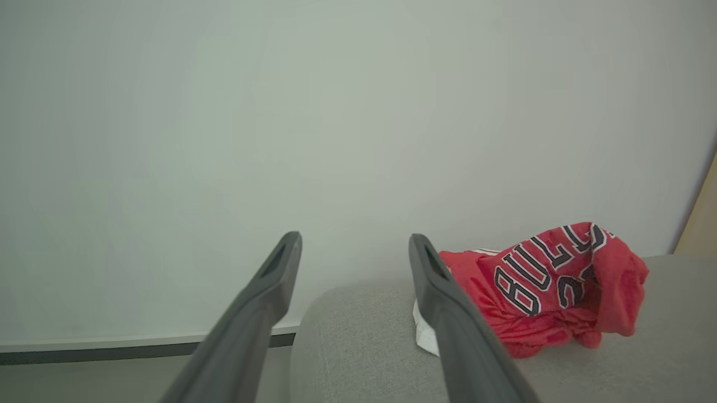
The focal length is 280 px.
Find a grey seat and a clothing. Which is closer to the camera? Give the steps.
Grey seat: pixel (363, 347), depth ≈ 33.9 cm
Clothing: pixel (549, 291), depth ≈ 28.8 cm
Compare the depths: 28.8 < 33.9
Answer: clothing
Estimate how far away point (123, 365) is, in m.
0.664
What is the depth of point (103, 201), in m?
0.555
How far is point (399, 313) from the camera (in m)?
0.388
